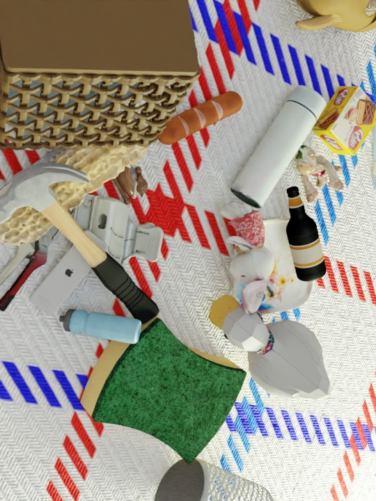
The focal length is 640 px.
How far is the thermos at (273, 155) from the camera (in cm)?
114.8
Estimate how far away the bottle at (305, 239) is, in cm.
120.0
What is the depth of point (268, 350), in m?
1.101
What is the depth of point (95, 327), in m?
1.011
